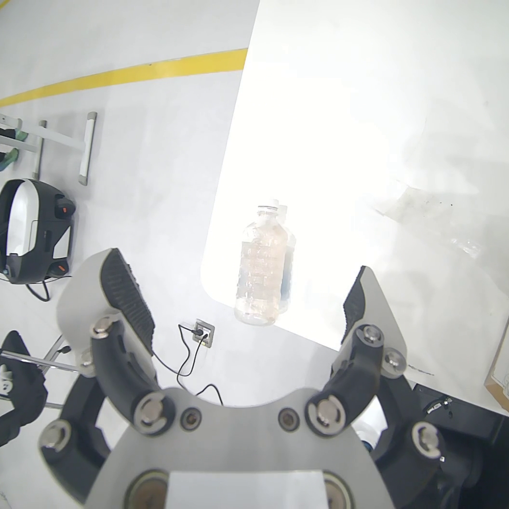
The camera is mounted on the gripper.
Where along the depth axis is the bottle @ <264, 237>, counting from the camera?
35.2 cm
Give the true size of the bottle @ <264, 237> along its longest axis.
19.1 cm
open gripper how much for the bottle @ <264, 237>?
6.3 cm
